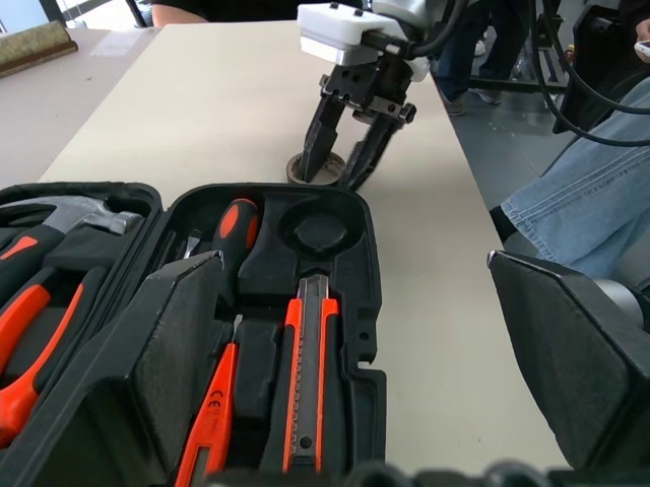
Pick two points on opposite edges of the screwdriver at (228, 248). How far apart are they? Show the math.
Real span ≈ 2.3 cm
Edges: (212, 242), (246, 255)
Apparent span = sqrt((246 - 212)^2 + (255 - 242)^2) = 36 px
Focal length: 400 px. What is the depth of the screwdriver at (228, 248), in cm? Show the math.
Depth = focal length * real span / apparent span = 400 * 2.3 / 36 = 25.6 cm
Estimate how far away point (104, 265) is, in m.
0.245
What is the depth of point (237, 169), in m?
0.350
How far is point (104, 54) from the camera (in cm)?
58.0
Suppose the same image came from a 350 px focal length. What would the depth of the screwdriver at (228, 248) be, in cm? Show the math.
Depth = focal length * real span / apparent span = 350 * 2.3 / 36 = 22.4 cm
